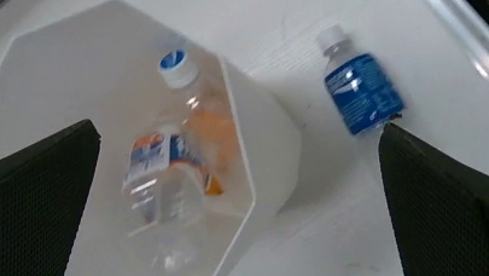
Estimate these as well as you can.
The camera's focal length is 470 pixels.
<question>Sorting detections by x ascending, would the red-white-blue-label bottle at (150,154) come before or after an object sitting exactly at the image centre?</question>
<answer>before</answer>
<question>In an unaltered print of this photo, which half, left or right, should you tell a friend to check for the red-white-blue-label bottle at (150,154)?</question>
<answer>left</answer>
